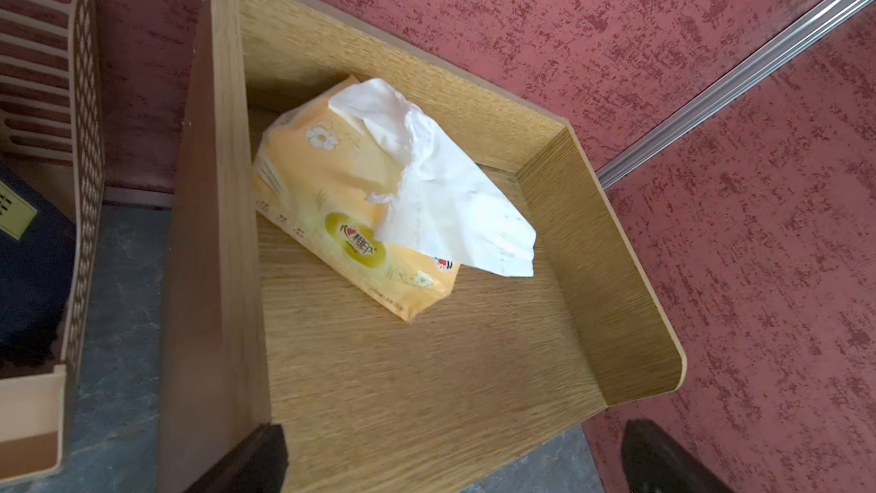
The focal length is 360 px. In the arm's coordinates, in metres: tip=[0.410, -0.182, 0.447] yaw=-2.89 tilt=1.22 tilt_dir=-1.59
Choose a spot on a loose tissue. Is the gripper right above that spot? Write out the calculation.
Loose tissue: at (445, 193)
Going straight down, the gripper lands at: (313, 480)
Offset right in the picture ≈ 0.024 m
Offset up in the picture ≈ 0.132 m
Picture right, in the arm's axes = (cos(yaw), sin(yaw)) = (cos(-2.89), sin(-2.89)) = (-0.969, -0.249)
Picture up, in the arm's axes = (-sin(yaw), cos(yaw)) = (0.249, -0.969)
Move = offset right × picture right + offset up × picture up = 0.024 × (-0.969, -0.249) + 0.132 × (0.249, -0.969) = (0.010, -0.134) m
New position = tip + move = (0.410, -0.182) + (0.010, -0.134) = (0.420, -0.316) m
Distance to move = √(0.010² + (-0.134)²) = 0.134 m
Lined up (within 0.02 m)? 0.134 ≥ 0.02, so no
